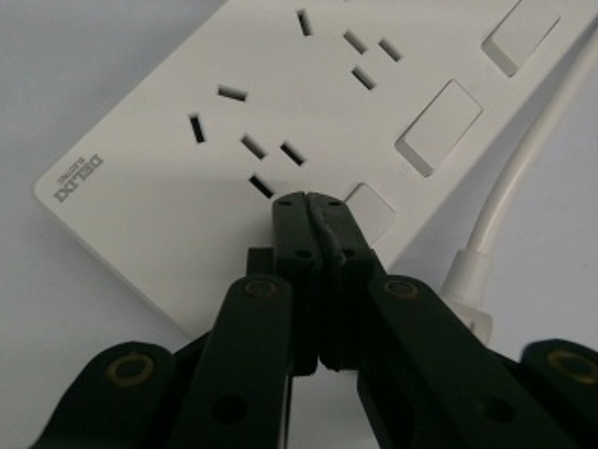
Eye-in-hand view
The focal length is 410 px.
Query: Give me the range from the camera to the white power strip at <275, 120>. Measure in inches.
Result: approximately 4.4 inches
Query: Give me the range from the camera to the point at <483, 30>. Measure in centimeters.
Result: approximately 12.9 centimeters
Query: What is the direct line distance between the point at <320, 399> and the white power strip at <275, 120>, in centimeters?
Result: approximately 9.0 centimeters
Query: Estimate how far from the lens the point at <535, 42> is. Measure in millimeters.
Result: approximately 132 millimeters
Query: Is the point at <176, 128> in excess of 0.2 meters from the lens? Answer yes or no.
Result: no
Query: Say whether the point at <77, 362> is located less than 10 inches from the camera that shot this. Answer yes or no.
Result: yes
